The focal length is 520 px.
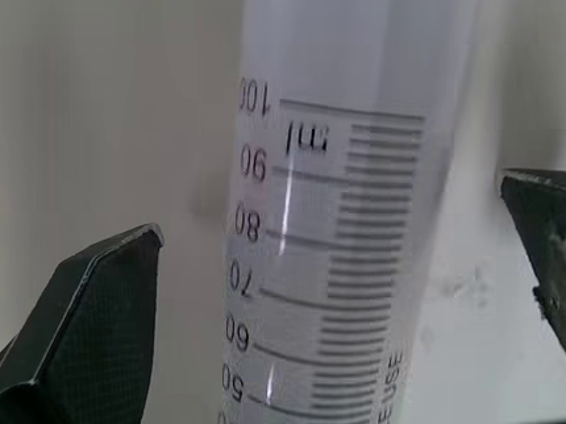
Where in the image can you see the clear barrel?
(333, 270)

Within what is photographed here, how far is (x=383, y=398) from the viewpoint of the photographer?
0.284 feet

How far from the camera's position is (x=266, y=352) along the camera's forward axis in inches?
3.31

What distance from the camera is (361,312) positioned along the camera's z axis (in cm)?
7.9

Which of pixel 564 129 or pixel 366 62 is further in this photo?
pixel 564 129

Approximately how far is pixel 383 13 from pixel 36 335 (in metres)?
0.06

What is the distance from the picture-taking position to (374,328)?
80 mm

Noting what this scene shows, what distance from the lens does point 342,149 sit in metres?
0.07

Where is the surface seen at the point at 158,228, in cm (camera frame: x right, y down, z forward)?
(-2.5, 0.3, 10.4)

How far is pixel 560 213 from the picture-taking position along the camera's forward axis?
0.254 feet

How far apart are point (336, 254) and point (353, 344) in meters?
0.01

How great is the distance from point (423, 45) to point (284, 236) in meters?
0.03

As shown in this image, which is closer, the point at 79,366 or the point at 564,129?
the point at 79,366

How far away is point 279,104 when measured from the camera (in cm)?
7.5

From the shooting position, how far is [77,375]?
0.07 meters

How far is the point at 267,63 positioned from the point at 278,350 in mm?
44

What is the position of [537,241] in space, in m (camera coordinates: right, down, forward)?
(0.042, 0.005, 0.086)
